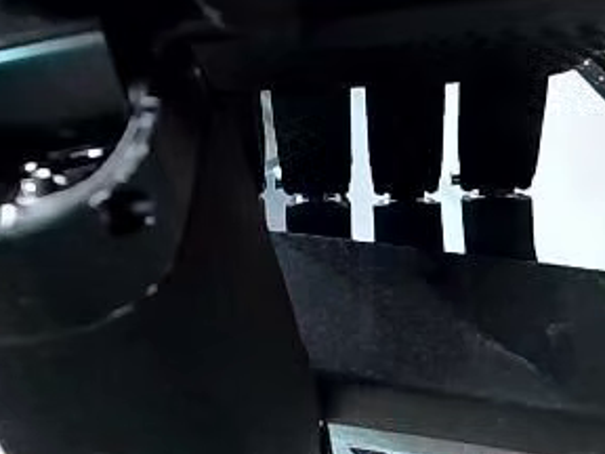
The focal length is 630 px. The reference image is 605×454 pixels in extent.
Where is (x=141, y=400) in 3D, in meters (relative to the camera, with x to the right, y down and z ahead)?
(-0.017, 0.018, 0.067)

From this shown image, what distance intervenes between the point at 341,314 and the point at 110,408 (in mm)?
42

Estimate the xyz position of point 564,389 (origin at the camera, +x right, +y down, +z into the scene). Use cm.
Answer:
(3.8, 2.4, 9.1)

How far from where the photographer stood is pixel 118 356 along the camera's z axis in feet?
0.209

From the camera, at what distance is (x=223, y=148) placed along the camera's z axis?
0.065 meters

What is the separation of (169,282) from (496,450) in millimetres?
58

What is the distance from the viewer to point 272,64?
6.4cm

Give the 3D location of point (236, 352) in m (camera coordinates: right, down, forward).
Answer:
(-0.007, 0.014, 0.070)

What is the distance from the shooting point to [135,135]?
5.7 cm

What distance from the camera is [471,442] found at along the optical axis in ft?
0.302

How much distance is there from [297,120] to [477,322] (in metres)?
0.051

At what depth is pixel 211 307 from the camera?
0.066 meters

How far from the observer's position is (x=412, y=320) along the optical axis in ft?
0.328

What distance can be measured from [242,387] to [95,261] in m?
0.024

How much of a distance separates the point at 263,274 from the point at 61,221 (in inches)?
0.95

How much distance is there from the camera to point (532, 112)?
106mm

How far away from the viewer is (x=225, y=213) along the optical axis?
65 mm
